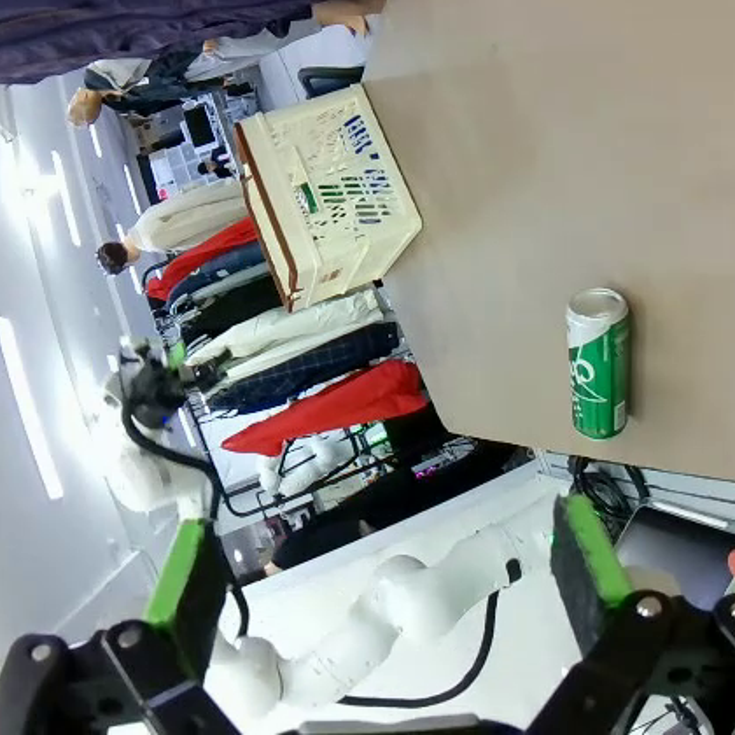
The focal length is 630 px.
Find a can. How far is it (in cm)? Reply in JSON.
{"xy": [597, 310], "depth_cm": 52.3}
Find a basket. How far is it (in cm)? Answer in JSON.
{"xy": [328, 200], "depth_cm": 88.0}
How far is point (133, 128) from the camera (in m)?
5.594
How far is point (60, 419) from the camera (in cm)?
379.3
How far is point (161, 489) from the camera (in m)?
0.972
